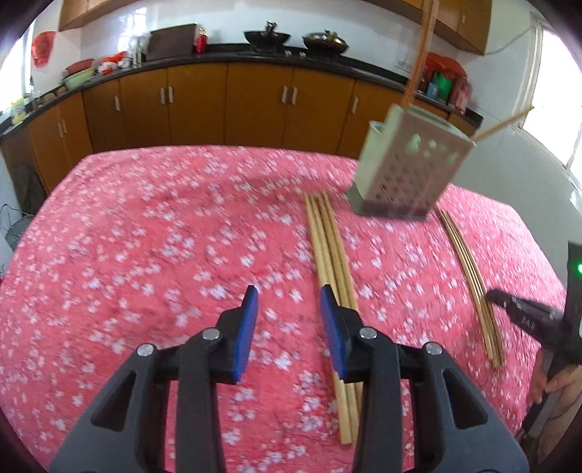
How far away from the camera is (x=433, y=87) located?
1.265 metres

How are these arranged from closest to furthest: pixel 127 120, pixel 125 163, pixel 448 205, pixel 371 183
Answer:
1. pixel 371 183
2. pixel 125 163
3. pixel 448 205
4. pixel 127 120

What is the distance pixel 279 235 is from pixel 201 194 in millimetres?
112

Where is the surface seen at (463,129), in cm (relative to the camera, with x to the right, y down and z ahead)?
(141.2, -87.6, 123.9)

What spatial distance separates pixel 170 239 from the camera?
0.201 m

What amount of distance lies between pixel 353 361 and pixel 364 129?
5.109ft

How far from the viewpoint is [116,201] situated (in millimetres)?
223

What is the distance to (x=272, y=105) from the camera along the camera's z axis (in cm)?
118.8

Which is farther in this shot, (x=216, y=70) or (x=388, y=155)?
(x=216, y=70)

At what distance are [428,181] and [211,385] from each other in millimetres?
298

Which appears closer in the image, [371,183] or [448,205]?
[371,183]

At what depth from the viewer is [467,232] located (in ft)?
0.993

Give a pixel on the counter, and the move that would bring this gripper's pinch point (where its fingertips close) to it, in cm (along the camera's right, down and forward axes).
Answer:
[146, 226], offset (-15.5, -4.7, 7.6)

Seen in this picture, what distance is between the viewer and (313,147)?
4.698ft

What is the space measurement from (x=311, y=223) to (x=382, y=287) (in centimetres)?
10.3

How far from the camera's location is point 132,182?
0.251 meters

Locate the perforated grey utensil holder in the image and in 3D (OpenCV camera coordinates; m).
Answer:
(407,171), at (0.138, -0.077, 0.227)

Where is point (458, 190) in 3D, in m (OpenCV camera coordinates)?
(0.409, -0.113, 0.418)

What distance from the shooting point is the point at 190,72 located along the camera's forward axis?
3.117 feet
